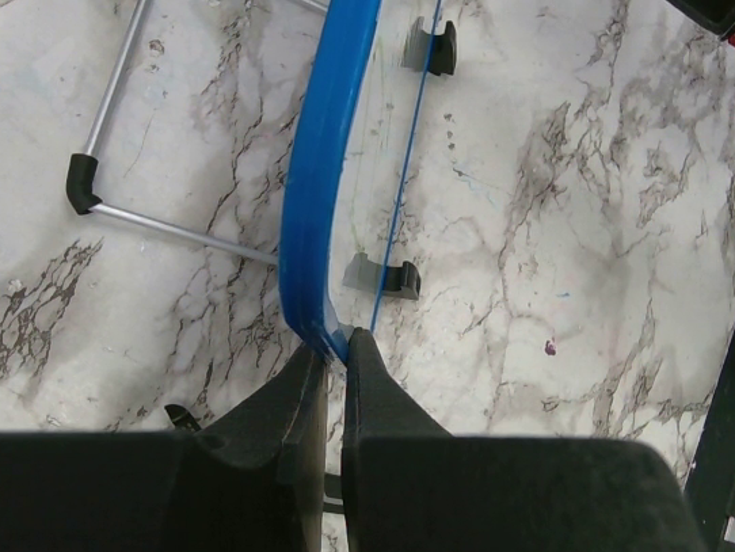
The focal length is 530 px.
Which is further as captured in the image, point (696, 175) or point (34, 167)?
point (696, 175)

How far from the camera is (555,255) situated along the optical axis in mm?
338

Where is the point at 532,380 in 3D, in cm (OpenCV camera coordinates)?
(9.8, 6.2, 31.6)

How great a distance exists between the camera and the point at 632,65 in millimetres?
396

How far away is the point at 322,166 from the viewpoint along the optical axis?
0.084 metres

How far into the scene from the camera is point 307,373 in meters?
0.106

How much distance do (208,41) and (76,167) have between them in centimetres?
9.4

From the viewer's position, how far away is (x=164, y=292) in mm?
245

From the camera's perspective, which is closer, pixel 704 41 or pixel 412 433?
pixel 412 433

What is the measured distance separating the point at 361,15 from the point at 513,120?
280 mm

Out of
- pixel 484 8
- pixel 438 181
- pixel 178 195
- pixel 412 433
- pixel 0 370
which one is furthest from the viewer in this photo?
pixel 484 8

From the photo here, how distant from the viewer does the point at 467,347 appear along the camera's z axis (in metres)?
0.302

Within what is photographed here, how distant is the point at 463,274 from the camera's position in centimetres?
30.9

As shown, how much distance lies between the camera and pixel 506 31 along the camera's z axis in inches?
13.84

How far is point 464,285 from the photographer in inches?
12.13

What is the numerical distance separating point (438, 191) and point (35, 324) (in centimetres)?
21.4

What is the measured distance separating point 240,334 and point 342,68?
191 millimetres

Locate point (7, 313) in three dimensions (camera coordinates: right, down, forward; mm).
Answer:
(-151, 16, 219)

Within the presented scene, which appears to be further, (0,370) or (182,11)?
(182,11)

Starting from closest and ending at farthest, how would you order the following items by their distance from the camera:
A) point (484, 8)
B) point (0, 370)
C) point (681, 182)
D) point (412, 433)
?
point (412, 433), point (0, 370), point (484, 8), point (681, 182)

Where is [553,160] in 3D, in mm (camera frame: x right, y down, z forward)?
(123, -76, 350)

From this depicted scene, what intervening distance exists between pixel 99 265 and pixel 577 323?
0.274 metres

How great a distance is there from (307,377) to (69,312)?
6.72 inches
